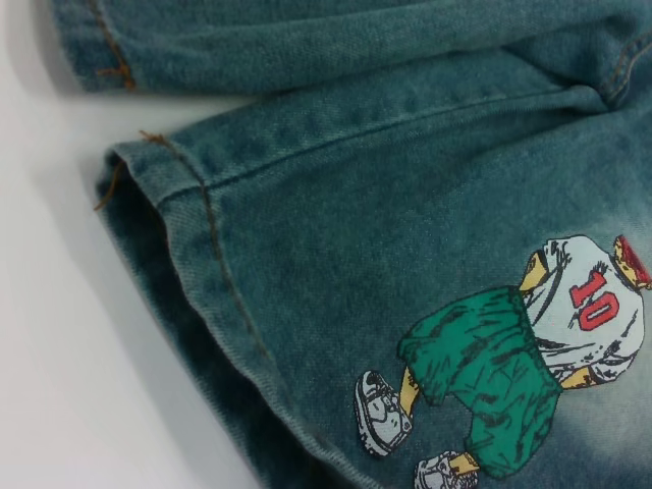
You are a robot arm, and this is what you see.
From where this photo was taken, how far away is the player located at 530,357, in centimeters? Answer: 23.5 cm
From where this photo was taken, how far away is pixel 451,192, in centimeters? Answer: 24.0 cm
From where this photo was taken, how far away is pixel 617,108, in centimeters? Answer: 31.2 cm
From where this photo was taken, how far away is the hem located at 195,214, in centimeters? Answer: 18.1 cm
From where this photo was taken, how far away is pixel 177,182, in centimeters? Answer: 17.9 cm
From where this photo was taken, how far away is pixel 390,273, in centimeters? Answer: 21.5 cm
